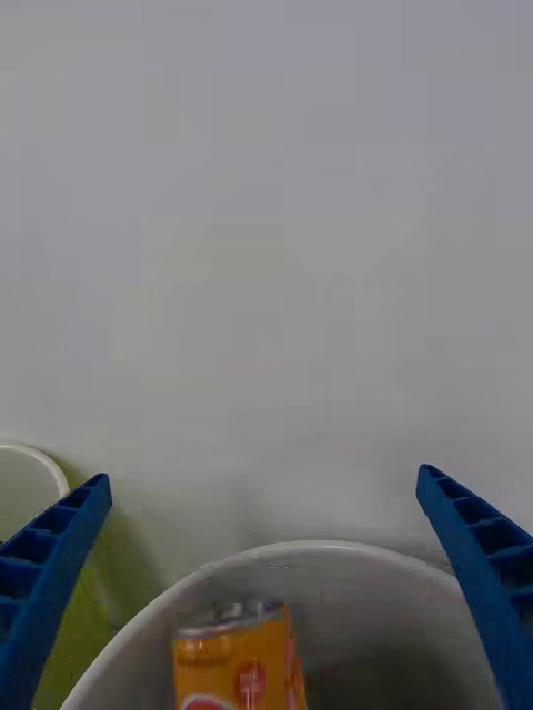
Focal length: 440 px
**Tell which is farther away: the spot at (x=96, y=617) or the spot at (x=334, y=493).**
spot at (x=96, y=617)

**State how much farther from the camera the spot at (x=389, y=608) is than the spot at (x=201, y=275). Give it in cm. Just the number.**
3.4

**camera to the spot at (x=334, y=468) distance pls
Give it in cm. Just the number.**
19.2

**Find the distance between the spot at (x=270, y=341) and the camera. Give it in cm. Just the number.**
17.4

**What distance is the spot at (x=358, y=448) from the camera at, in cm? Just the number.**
18.2

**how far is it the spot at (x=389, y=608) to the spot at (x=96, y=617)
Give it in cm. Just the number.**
20.6

